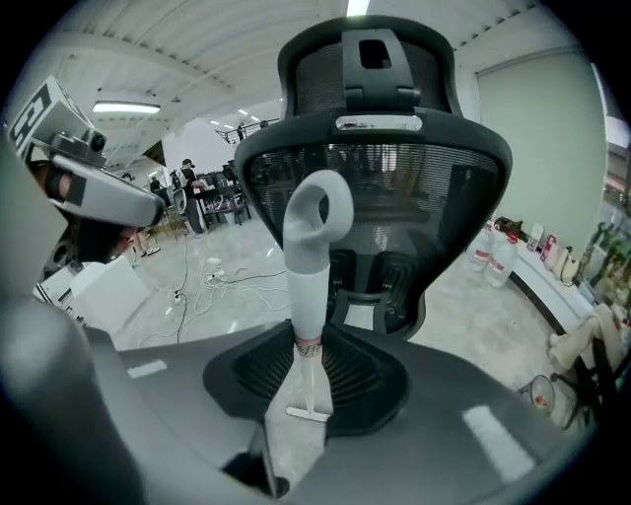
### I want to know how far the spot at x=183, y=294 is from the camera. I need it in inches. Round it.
53

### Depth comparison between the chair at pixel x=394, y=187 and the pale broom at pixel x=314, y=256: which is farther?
chair

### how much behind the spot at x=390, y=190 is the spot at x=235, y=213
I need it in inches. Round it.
114

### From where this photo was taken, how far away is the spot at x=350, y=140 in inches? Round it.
6

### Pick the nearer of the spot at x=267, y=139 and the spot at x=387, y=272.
spot at x=267, y=139

